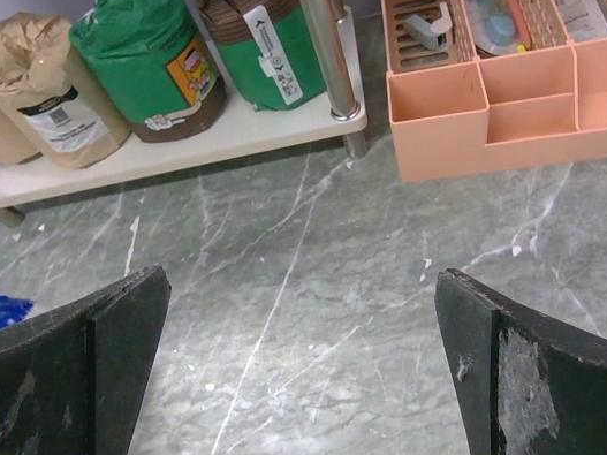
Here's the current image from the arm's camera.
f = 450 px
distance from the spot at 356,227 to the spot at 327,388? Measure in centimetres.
I get 15.8 centimetres.
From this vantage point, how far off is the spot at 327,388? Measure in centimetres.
About 38.1 centimetres.
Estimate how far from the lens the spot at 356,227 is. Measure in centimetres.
It's roughly 45.5 centimetres from the lens.
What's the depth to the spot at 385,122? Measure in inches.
I'd estimate 20.3 inches.
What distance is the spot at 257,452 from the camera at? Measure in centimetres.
Estimated at 37.1 centimetres.
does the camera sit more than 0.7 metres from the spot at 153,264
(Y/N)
N
